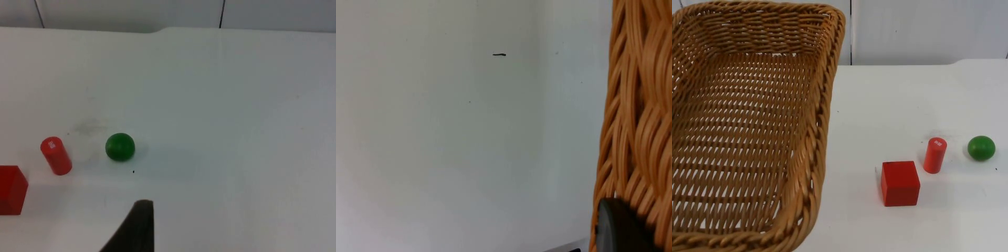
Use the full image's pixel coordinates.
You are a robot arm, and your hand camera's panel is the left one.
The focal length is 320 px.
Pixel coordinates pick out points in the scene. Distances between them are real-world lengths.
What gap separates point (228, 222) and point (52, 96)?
1.212ft

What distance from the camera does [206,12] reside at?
705 millimetres

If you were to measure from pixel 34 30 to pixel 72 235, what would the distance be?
47.6 centimetres

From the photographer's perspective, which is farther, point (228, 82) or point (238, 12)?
point (238, 12)

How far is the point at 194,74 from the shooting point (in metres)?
0.62

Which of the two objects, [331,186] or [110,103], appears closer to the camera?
[331,186]

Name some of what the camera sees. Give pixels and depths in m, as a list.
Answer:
- green ball (119,146): 0.466 m
- cylinder (56,155): 0.433 m
- cube (12,190): 0.408 m

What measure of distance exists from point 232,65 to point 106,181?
0.35 metres

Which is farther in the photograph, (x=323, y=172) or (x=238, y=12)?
(x=238, y=12)

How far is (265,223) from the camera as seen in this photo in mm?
436

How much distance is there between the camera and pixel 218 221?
0.44m

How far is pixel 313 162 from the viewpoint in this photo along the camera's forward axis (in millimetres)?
500

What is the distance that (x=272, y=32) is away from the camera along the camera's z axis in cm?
71.2

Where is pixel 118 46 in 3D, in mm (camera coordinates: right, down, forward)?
(-101, -185, 668)

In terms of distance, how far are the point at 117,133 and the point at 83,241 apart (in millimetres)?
157

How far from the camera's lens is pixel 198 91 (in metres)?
0.59

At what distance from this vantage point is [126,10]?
2.324 ft

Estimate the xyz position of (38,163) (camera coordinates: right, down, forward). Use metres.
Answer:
(-0.195, 0.043, 0.485)
